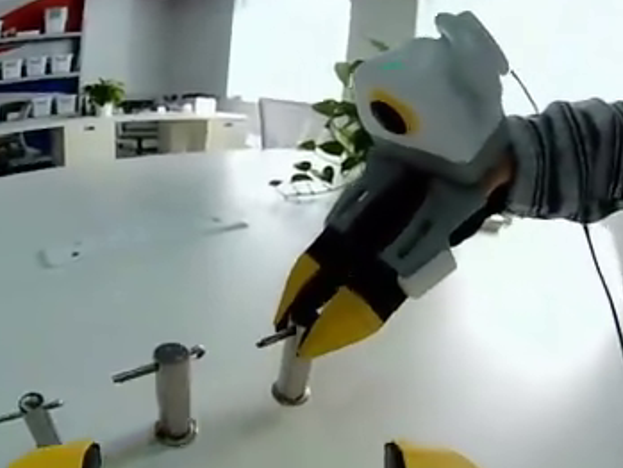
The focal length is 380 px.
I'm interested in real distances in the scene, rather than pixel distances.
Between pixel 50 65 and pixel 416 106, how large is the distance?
5.394 m

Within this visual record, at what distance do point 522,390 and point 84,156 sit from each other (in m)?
2.965

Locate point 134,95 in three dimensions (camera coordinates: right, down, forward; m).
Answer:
(-2.413, -2.069, 4.762)

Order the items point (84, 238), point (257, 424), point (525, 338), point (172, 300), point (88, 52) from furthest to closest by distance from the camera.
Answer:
point (88, 52) > point (84, 238) > point (525, 338) > point (172, 300) > point (257, 424)

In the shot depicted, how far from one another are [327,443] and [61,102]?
17.379 feet

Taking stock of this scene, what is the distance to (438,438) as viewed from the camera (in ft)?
0.752

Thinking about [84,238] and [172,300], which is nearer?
[172,300]

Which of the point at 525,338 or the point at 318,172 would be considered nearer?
the point at 525,338

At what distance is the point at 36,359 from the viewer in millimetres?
220

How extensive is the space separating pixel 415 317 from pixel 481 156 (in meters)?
0.241

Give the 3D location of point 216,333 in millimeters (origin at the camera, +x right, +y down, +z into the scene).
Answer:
(-78, 83, 303)

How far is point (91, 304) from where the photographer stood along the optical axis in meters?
0.304

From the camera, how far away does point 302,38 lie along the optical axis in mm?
3406

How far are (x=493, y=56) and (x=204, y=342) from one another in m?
0.280

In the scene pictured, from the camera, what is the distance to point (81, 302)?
0.303 m

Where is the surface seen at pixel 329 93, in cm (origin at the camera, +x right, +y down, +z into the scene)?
(20.4, -127.7, 331.0)

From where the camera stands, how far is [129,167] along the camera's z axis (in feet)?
2.846

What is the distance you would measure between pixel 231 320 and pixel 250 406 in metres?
0.105

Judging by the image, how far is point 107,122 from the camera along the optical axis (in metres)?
2.518

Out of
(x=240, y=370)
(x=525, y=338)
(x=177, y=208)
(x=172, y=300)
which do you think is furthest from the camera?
(x=177, y=208)

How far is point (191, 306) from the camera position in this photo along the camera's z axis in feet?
1.091

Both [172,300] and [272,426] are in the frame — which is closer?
[272,426]

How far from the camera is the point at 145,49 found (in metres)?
4.690
